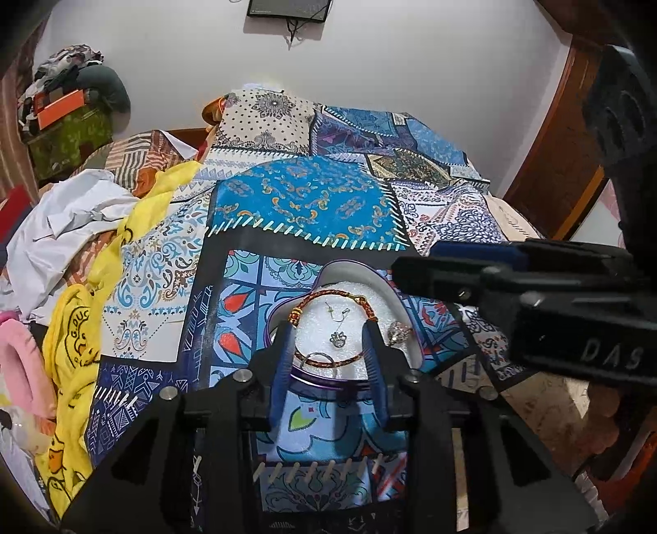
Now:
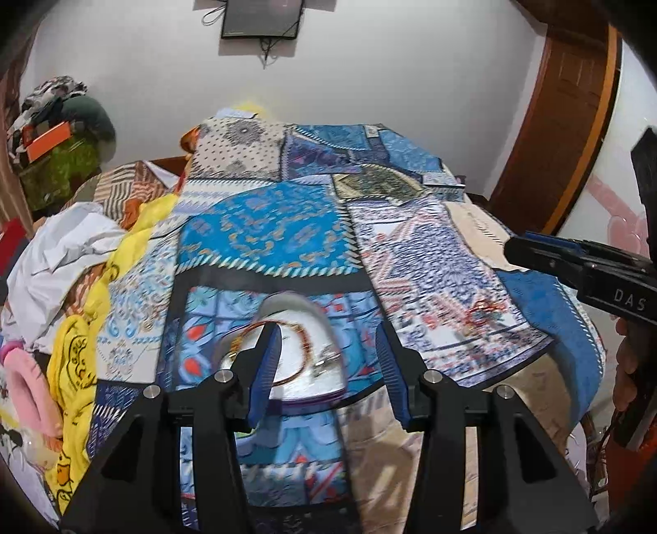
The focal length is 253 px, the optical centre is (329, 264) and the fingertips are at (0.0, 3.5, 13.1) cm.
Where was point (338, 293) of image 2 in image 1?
[388, 269]
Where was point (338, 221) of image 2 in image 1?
[384, 197]
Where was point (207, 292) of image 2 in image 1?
[249, 257]
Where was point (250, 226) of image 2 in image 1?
[292, 192]
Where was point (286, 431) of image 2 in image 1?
[348, 419]
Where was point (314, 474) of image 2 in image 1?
[380, 468]
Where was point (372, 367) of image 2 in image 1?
[436, 346]
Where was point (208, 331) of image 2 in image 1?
[249, 302]
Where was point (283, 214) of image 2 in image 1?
[326, 185]
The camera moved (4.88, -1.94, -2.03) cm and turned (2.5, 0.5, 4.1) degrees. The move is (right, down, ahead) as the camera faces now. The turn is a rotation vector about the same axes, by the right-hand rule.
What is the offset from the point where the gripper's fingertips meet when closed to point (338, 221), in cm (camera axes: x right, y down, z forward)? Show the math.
Match in image 1: (384, 197)
Lens distortion: small
With the camera's turn undone = (384, 197) rotated by (-2.5, -0.5, -4.1) degrees = (377, 205)
Shift in x = 377 - 338 = 39 px
Pixels from centre = 377 - 329 = 48 px
Depth = (focal length · move right - pixels from centre · move ahead) / shift = (253 · 4.88 - 48 · (-2.03)) / 39 = (1234.64 - (-97.44)) / 39 = 1332.08 / 39 = 34.2 cm
Right of the camera = (x - centre x) · depth / focal length = (338 - 329) · 34.2 / 253 = 1.2 cm
Down from the camera = (y - centre y) · depth / focal length = (221 - 264) · 34.2 / 253 = -5.8 cm
Offset = (right, down, depth) - fingertips = (1.2, -5.8, 34.2) - (0.0, 3.5, 13.1) = (1.2, -9.3, 21.1) cm
If I closed now, would that point be between the fingertips? no
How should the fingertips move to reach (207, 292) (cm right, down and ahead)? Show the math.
Match in image 1: (249, 257)
Lens distortion: too large to triangulate
Depth by eye ≈ 22.5 cm
Right of the camera ≈ -11.8 cm
Down from the camera ≈ 2.7 cm
Offset = (right, down, depth) - fingertips = (-11.8, 2.7, 22.5) - (0.0, 3.5, 13.1) = (-11.8, -0.8, 9.4) cm
If I closed now, would that point be between the fingertips? no
